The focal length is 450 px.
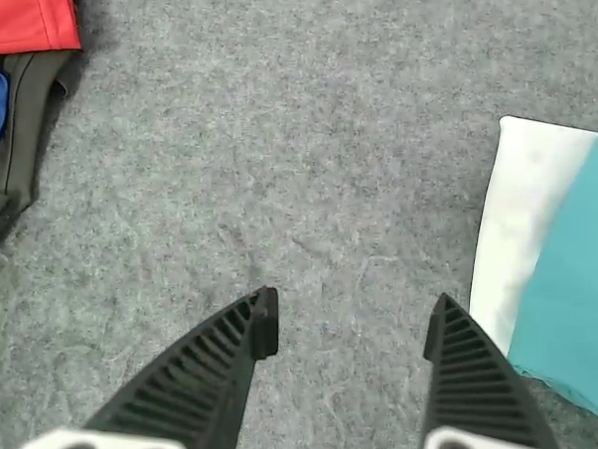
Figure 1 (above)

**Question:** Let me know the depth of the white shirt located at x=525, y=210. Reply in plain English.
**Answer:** The white shirt located at x=525, y=210 lies at roughly 24.3 centimetres from the camera.

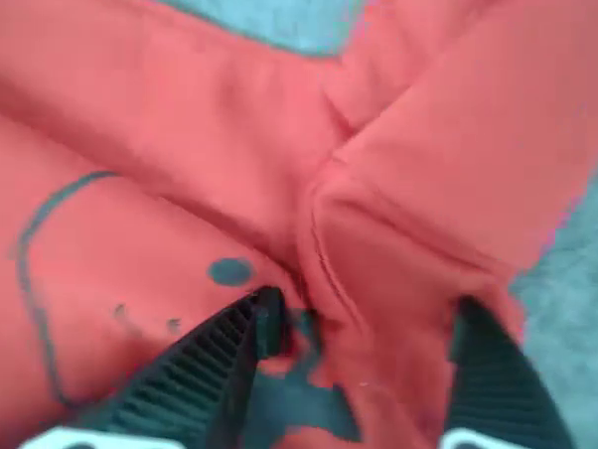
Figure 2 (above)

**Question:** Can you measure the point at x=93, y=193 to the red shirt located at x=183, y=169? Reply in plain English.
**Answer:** The actual distance between the point at x=93, y=193 and the red shirt located at x=183, y=169 is close to 2.7 centimetres.

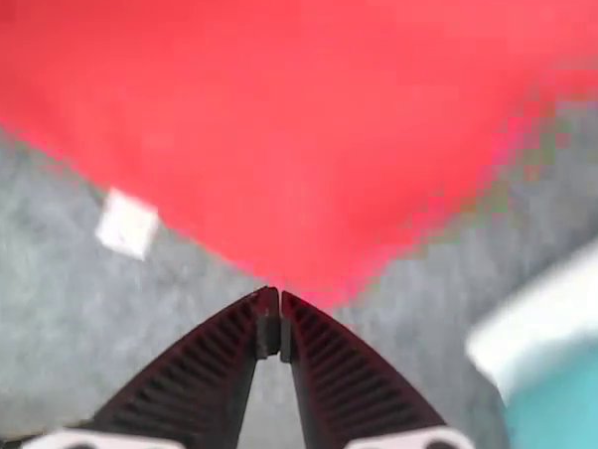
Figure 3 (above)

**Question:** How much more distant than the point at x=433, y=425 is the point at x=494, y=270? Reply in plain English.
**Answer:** The front-to-back separation from the point at x=433, y=425 back to the point at x=494, y=270 is 11.0 centimetres.

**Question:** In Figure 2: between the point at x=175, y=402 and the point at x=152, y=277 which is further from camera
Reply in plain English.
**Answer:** Comparing the point at x=175, y=402 with the point at x=152, y=277, the object at greater depth is the point at x=152, y=277.

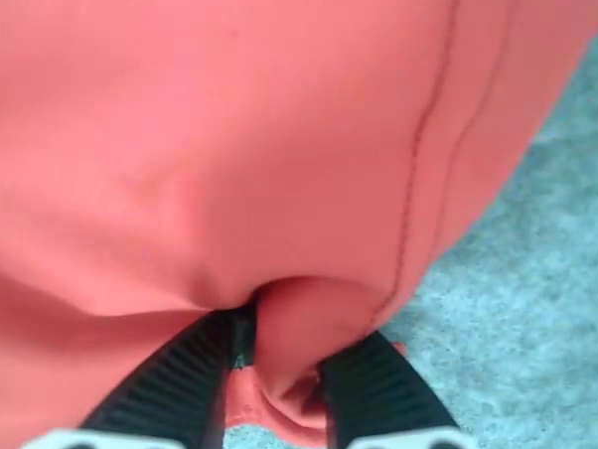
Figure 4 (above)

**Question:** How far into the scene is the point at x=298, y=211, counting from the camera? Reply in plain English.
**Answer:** The camera depth at the point at x=298, y=211 is 11.1 centimetres.

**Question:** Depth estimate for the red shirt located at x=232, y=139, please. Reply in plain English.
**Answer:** Relative to the camera, the red shirt located at x=232, y=139 sits at a depth of 10.5 centimetres.

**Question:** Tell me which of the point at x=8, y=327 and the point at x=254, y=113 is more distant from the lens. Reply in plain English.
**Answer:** Checking the point at x=8, y=327 against the point at x=254, y=113, the farther from the camera turns out to be the point at x=8, y=327.

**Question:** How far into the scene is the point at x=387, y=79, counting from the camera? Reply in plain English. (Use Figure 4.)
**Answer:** By my estimate, the point at x=387, y=79 is 9.7 centimetres from the camera.

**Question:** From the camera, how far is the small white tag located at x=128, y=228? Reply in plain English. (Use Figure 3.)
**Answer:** Along the camera's viewing axis, the small white tag located at x=128, y=228 is 18.4 centimetres out.

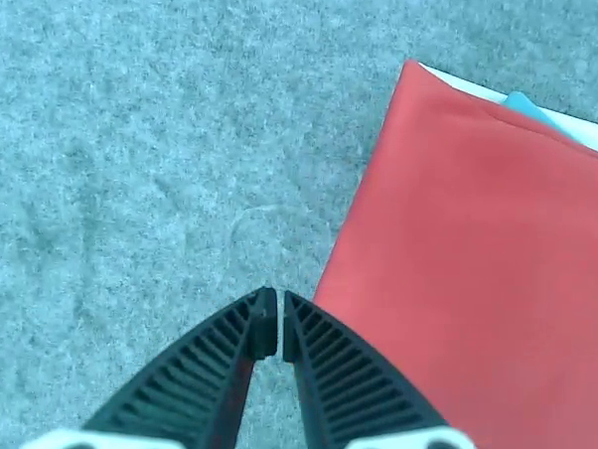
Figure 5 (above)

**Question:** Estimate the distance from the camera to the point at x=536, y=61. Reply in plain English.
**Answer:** The photo places the point at x=536, y=61 at a depth of 24.6 centimetres.

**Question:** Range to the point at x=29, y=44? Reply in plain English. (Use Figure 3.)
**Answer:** The point at x=29, y=44 has a depth from the camera of 15.4 centimetres.

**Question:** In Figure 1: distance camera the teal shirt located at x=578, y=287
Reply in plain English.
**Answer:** The teal shirt located at x=578, y=287 lies at roughly 21.1 centimetres from the camera.

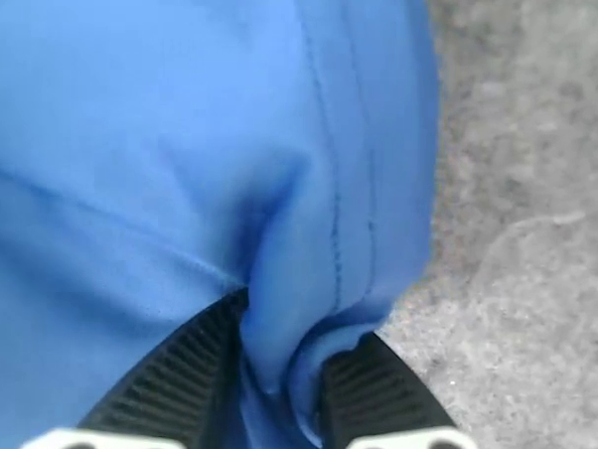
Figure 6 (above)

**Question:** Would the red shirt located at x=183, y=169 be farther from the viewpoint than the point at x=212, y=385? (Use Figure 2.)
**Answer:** Yes.

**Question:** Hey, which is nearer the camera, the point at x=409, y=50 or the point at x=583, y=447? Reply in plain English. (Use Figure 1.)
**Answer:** Of the two, the point at x=409, y=50 and the point at x=583, y=447, the one nearest the camera is the point at x=583, y=447.

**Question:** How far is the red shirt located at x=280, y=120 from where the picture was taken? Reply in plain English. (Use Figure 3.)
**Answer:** The photo places the red shirt located at x=280, y=120 at a depth of 16.4 centimetres.

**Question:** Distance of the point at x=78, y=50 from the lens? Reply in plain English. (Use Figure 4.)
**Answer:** The depth of the point at x=78, y=50 is 10.0 centimetres.

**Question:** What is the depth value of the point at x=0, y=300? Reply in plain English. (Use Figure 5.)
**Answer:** The point at x=0, y=300 has a depth from the camera of 23.3 centimetres.

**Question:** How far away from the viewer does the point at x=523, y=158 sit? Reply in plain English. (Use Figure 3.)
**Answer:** The distance from the camera to the point at x=523, y=158 is 17.0 centimetres.

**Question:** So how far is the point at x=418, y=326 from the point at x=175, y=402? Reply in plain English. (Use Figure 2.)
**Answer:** The estimated distance from the point at x=175, y=402 to the point at x=418, y=326 is 7.3 centimetres.

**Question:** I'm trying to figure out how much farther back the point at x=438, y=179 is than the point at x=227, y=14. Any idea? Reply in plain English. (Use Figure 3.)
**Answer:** Measured from the camera, the point at x=438, y=179 sits behind the point at x=227, y=14 by 2.5 centimetres.

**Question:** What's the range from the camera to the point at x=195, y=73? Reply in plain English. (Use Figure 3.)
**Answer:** The photo places the point at x=195, y=73 at a depth of 15.7 centimetres.

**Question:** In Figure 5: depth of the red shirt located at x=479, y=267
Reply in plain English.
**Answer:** The red shirt located at x=479, y=267 lies at roughly 21.3 centimetres from the camera.

